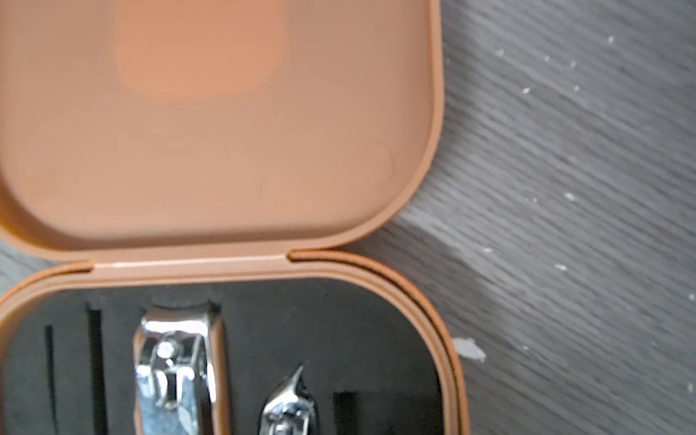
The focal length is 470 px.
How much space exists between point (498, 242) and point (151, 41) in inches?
3.51

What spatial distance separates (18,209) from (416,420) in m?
0.10

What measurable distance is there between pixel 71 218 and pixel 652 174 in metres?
0.13

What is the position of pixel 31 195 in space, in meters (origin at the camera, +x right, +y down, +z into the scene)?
(-0.072, -0.004, 0.117)

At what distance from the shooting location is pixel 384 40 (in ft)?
0.35

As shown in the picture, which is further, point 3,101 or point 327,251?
point 3,101

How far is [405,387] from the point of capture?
0.09m

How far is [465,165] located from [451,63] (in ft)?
0.07

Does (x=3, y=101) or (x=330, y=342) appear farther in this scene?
(x=3, y=101)

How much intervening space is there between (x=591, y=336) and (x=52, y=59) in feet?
0.45

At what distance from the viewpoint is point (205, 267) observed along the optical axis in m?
0.10

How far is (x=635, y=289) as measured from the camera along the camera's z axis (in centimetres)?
10.1

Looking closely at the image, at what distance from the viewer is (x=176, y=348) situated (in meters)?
0.10

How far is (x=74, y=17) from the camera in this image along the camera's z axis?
0.12 m

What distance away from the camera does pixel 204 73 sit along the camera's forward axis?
111 millimetres

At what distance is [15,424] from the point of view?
10.9 centimetres

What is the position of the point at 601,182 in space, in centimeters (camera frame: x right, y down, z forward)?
(5.8, -0.7, 10.2)

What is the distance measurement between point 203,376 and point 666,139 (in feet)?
0.36

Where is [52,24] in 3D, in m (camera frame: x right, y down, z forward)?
(-0.067, -0.041, 0.117)

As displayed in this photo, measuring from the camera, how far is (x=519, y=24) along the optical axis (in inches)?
4.12
